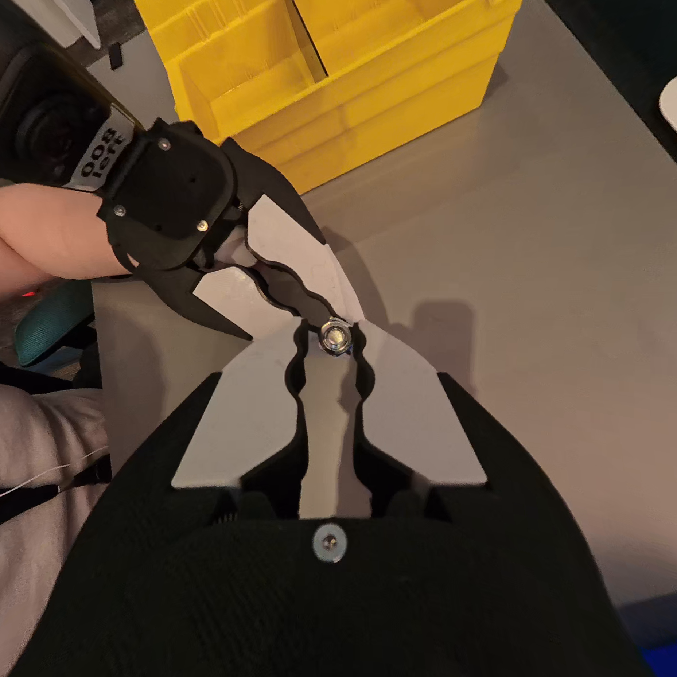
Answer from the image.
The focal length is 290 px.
Input: Tell me: the spot at pixel (51, 26) or the spot at pixel (623, 583), which is nearer the camera? Use a full sentence.
Output: The nearer to the camera, of the spot at pixel (51, 26) and the spot at pixel (623, 583), is the spot at pixel (623, 583).
Input: Where along the depth axis is the spot at pixel (640, 591), counting from the camera? Use a full sentence.
Output: Relative to the camera, the spot at pixel (640, 591) sits at a depth of 0.197 meters.
Input: Say the depth of the spot at pixel (586, 116). Use a full sentence.
Output: The distance from the camera to the spot at pixel (586, 116) is 0.264 meters.
Input: How far is the spot at pixel (51, 26) away from the spot at pixel (564, 94)? Use a full sentence.
Output: The spot at pixel (51, 26) and the spot at pixel (564, 94) are 2.826 meters apart.
Input: Farther one, the spot at pixel (230, 258) or the spot at pixel (657, 159)? Use a full sentence.
Output: Of the spot at pixel (230, 258) and the spot at pixel (657, 159), the more distant from the viewpoint is the spot at pixel (657, 159).
Input: In this picture, how far from the camera is the spot at pixel (564, 94)? Use a full sentence.
Output: The distance between the lens and the spot at pixel (564, 94) is 0.272 meters.
